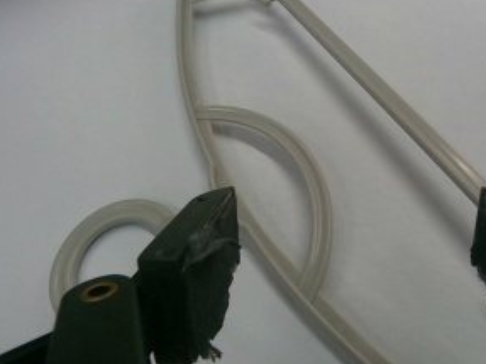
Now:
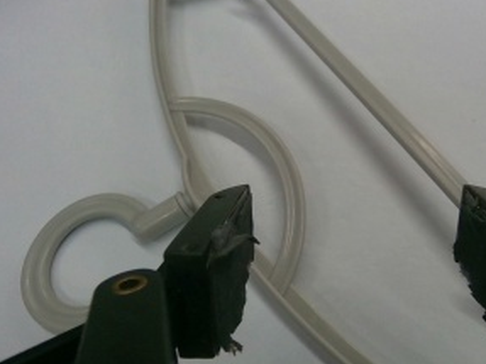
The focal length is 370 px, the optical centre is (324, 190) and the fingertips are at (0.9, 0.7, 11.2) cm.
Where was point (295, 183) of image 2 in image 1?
[321, 191]
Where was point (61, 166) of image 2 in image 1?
[89, 172]
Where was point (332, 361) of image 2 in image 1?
out of view
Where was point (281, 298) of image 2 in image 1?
[309, 306]
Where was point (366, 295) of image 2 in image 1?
[393, 304]
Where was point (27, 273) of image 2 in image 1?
[56, 276]
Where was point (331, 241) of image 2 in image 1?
[357, 249]
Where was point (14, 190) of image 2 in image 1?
[43, 195]
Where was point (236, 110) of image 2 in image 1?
[261, 119]
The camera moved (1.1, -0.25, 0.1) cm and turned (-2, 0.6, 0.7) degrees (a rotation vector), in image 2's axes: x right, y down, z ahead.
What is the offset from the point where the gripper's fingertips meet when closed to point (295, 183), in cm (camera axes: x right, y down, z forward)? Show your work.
Same point in image 1: (321, 191)
Lens distortion: small
Without the rotation = (321, 191) rotated by (2, -0.6, -0.7) degrees = (317, 178)
Disparity in x = 317 - 295 = 22 px
Pixels from centre = 317 - 324 = -7 px
Depth = (focal length × move right - pixels from centre × move ahead) / disparity = (370 × 1.1 - (-7) × 0.1) / 22 = (407 - (-0.7)) / 22 = 407.7 / 22 = 18.5 cm
Right of the camera = (x - centre x) × depth / focal length = (295 - 324) × 18.5 / 370 = -1.4 cm
Down from the camera = (y - centre y) × depth / focal length = (183 - 190) × 18.5 / 370 = -0.3 cm
Offset = (right, down, depth) - fingertips = (-1.4, -0.3, 18.5) - (0.9, 0.7, 11.2) = (-2.3, -1.0, 7.3) cm
Would closing now pinch that exact spot? no
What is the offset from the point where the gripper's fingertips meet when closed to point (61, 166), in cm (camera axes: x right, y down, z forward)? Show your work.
Same point in image 1: (89, 172)
Lens distortion: small
Without the rotation = (89, 172) rotated by (2, -0.6, -0.7) degrees = (83, 162)
Disparity in x = 83 - 61 = 22 px
Pixels from centre = 83 - 324 = -241 px
Depth = (focal length × move right - pixels from centre × move ahead) / disparity = (370 × 1.1 - (-241) × 0.1) / 22 = (407 - (-24.1)) / 22 = 431.1 / 22 = 19.6 cm
Right of the camera ≈ -14.1 cm
Down from the camera ≈ -1.3 cm
Offset = (right, down, depth) - fingertips = (-14.1, -1.3, 19.6) - (0.9, 0.7, 11.2) = (-15.0, -2.0, 8.4) cm
Would closing now pinch that exact spot? no
